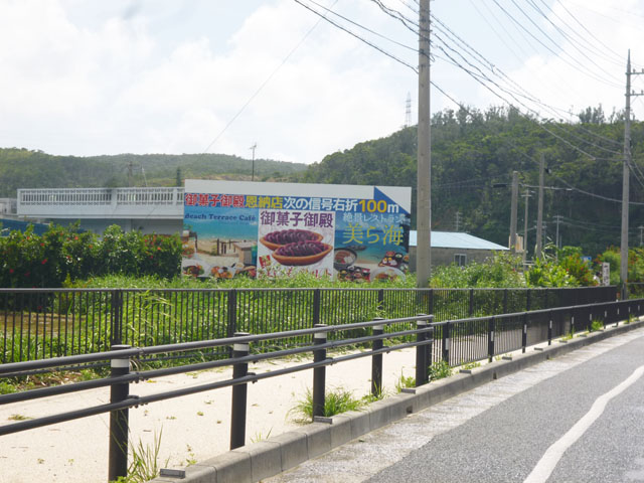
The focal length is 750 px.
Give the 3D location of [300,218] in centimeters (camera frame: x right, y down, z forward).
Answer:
(-108, -113, 3744)

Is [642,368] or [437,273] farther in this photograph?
[437,273]

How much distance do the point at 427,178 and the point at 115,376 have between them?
14.5 metres

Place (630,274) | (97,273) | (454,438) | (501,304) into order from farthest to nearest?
(630,274) → (97,273) → (501,304) → (454,438)

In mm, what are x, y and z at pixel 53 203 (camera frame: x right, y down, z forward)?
(-26473, -3725, 73812)

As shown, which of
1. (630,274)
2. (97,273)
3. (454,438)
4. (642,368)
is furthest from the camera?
(630,274)

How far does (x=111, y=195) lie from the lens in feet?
228

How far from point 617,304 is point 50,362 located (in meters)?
25.8

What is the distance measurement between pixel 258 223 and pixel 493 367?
25570 mm

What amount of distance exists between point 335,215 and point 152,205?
32.2m

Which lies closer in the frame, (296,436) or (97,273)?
(296,436)

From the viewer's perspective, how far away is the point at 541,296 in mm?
19031

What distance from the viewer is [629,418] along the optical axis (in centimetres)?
914

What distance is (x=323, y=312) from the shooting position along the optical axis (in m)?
14.0

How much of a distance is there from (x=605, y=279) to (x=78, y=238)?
2360 cm

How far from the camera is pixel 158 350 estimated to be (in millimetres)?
5203

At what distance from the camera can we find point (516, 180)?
43.3 metres

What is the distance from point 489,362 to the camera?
13.5m

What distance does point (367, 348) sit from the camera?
16.2 m

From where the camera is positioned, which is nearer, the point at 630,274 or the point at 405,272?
the point at 405,272

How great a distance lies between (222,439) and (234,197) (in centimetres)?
3097

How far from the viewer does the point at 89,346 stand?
977cm

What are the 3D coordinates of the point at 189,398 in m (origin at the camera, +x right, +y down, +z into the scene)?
(-1.63, 1.94, 9.23)
